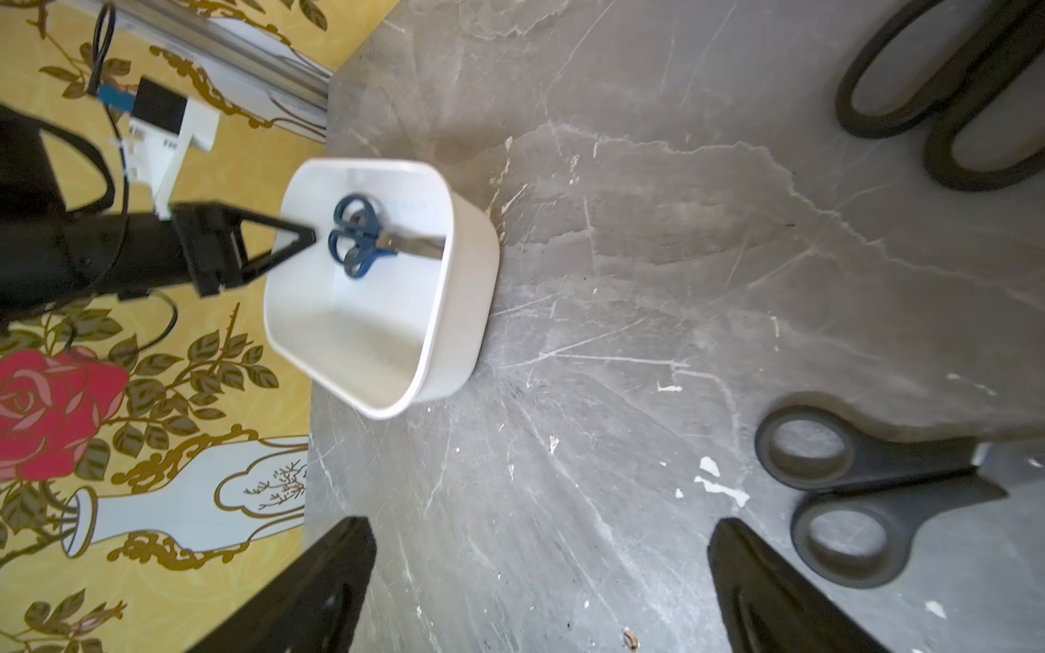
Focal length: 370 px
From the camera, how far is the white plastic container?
From the viewpoint of this photo, the white plastic container is 33.8 cm away.
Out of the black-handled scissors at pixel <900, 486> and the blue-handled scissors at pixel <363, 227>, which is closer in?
Looking at the black-handled scissors at pixel <900, 486> and the blue-handled scissors at pixel <363, 227>, what sits nearer the lens is the black-handled scissors.
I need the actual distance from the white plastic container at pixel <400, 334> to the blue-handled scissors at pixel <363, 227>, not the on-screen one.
Measured point to point, the white plastic container at pixel <400, 334> and the blue-handled scissors at pixel <363, 227> are 10.2 cm apart.
